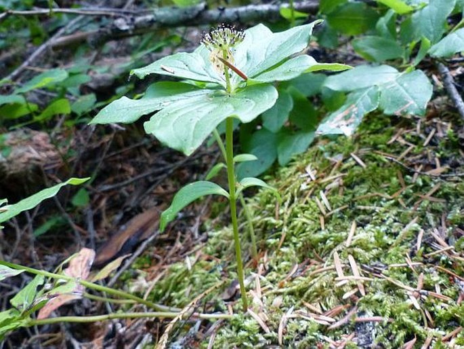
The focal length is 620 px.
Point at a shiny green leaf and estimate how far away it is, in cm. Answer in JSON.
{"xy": [189, 198], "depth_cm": 27.8}
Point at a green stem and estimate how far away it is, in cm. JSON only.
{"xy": [232, 188], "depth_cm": 28.3}
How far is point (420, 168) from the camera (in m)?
0.350
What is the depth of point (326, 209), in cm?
34.9
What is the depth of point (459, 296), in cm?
27.9
